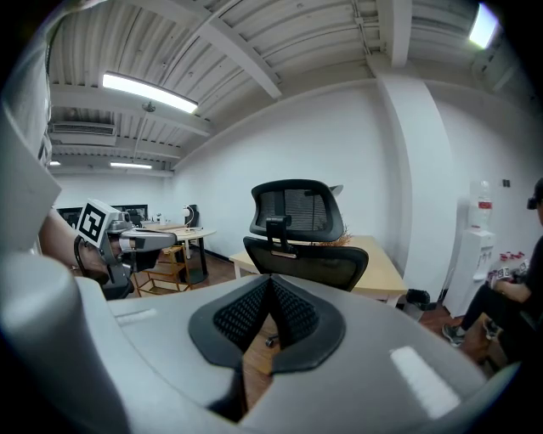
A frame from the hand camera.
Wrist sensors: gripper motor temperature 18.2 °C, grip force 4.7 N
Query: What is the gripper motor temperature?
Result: 18.2 °C
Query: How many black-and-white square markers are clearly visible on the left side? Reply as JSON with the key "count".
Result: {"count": 1}
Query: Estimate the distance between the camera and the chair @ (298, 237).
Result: The depth is 0.35 m.
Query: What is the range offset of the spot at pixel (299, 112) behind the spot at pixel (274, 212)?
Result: 0.97 m.
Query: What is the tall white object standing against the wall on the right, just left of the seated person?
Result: a water dispenser
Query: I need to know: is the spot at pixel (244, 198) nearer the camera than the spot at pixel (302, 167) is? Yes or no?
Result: no
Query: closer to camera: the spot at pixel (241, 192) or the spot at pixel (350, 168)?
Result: That would be the spot at pixel (350, 168).
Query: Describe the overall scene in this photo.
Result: This is a wide-angle view of an indoor workspace with white walls, a white beamed ceiling and bright strip lights. Light wooden tables and office furniture stand around the room, and a person is partly visible at the right edge. Parts of a gripper with dark, textured fingers fill the foreground.
